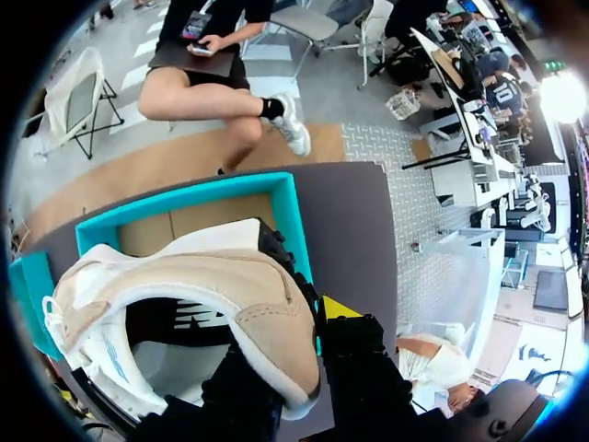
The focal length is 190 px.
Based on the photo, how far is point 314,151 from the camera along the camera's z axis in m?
1.250

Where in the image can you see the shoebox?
[288, 198]

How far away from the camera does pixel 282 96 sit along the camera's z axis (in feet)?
1.970

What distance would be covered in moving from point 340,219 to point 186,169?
0.985m

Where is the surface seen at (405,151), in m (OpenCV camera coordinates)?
(0.929, -0.717, 1.586)

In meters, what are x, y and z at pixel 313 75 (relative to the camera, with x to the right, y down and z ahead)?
(0.044, -1.243, 1.247)

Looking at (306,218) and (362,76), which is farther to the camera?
(362,76)

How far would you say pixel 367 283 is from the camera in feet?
1.572

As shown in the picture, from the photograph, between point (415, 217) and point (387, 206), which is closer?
point (387, 206)

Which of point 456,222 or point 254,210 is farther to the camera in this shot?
point 456,222

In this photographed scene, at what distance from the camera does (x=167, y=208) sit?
274mm

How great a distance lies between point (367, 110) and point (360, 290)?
1580 mm

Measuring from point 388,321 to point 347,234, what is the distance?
0.328 meters

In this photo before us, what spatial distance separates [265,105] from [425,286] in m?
2.080

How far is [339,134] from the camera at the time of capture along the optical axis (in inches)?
51.94

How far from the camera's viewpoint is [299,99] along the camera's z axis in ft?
3.980

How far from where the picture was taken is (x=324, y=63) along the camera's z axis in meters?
1.279

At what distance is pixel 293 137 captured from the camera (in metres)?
0.674
